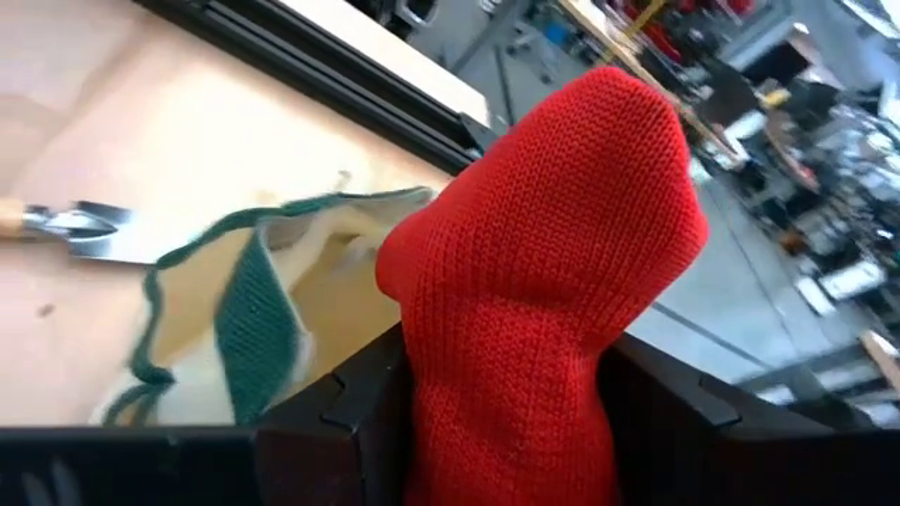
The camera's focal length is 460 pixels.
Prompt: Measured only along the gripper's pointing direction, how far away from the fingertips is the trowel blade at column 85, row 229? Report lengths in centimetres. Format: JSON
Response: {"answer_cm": 10.3}

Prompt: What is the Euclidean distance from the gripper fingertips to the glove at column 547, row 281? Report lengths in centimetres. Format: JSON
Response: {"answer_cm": 3.7}

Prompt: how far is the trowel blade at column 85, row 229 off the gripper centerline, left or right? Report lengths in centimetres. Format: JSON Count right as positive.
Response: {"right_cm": -18.0}

